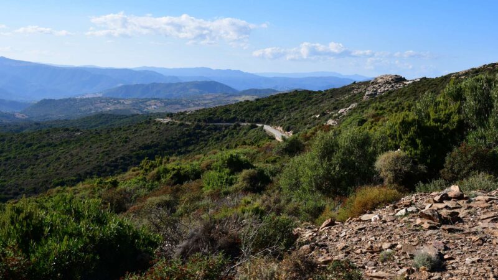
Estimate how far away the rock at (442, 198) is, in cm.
640.2
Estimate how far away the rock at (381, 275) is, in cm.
433.2
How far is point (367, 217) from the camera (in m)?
6.445
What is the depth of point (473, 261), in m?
4.309
